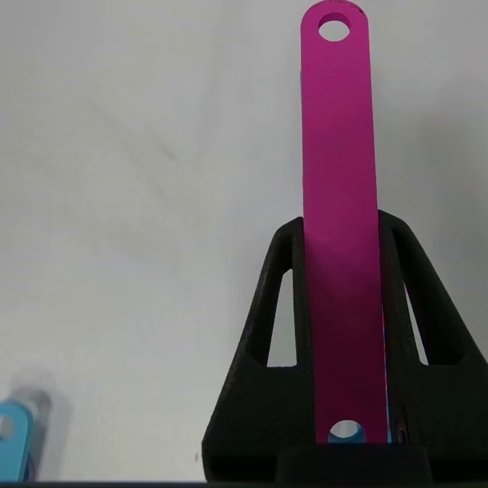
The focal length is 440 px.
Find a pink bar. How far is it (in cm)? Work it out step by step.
Pixel: (339, 184)
Edge pixels: (303, 223), (378, 220)
Size in pixels = √((378 − 303)² + (223 − 220)²) = 75 px
Real size ≈ 2.0 cm
Depth = focal length × real size / size in pixels = 440 × 2.0 / 75 = 11.7 cm
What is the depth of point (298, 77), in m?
0.202
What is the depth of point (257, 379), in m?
0.084
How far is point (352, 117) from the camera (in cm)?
12.5
